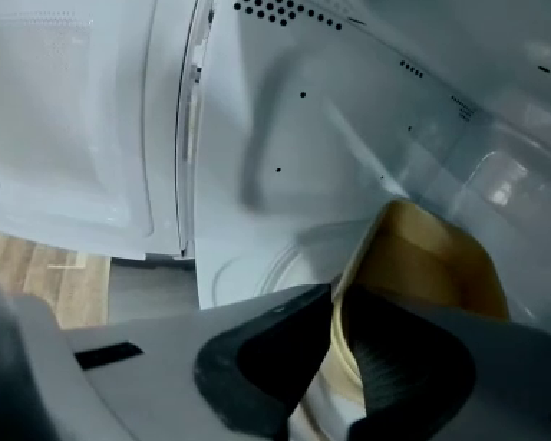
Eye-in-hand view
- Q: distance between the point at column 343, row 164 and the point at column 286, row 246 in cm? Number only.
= 9.6
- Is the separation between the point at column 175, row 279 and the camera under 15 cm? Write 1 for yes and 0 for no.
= 0
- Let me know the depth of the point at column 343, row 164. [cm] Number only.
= 20.0
